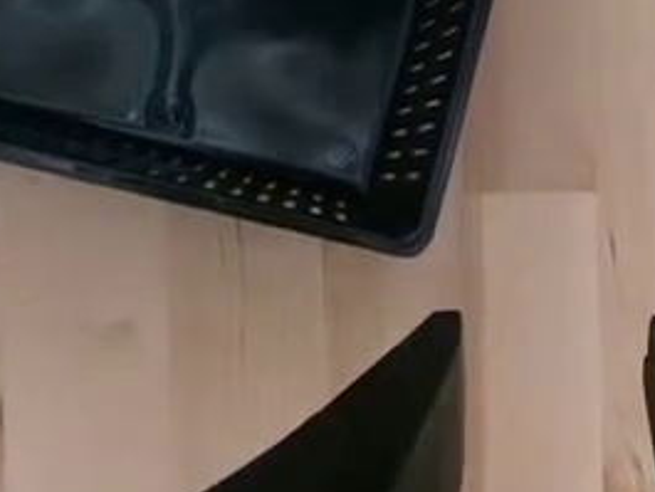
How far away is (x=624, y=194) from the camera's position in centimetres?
26.3

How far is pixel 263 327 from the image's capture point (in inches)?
10.26

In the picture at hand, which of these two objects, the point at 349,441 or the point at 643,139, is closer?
the point at 349,441

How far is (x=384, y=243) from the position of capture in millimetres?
200

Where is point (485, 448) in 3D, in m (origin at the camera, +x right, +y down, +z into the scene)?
(0.053, 0.067, 0.264)

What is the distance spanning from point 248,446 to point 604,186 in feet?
0.470

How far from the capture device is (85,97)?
25.4 centimetres

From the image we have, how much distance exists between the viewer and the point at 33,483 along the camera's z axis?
0.852ft

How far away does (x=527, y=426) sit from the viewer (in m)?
0.264

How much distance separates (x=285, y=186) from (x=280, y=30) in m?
0.049

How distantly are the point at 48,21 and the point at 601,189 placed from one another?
0.181 m

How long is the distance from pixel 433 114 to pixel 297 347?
3.56 inches

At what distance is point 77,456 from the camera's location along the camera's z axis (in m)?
0.260

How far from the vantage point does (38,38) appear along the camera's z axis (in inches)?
9.93

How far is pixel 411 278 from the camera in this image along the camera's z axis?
262mm

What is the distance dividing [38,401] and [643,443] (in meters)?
0.194

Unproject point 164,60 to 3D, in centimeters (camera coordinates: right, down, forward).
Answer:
(-4.8, -5.6, 25.4)

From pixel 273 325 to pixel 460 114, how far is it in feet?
0.318

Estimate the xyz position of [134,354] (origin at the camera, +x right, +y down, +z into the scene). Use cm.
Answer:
(-5.6, 3.2, 26.0)

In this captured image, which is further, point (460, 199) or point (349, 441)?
point (460, 199)

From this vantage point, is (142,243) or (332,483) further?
(142,243)
